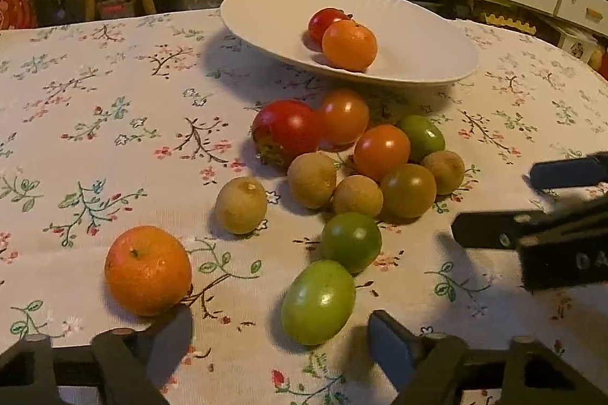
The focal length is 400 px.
The displacement taking the green fruit @ (319, 299) to the white plate @ (423, 49), expressed in the camera's left/right, up/down and forward/back, is 10.9 cm to the right, 17.9 cm up and 15.9 cm forward.
To reach the red tomato @ (284, 131), the orange @ (148, 266) would have to move horizontally in the image, toward the right.
the white plate @ (423, 49) is the destination; in depth from the camera, the orange @ (148, 266) goes farther
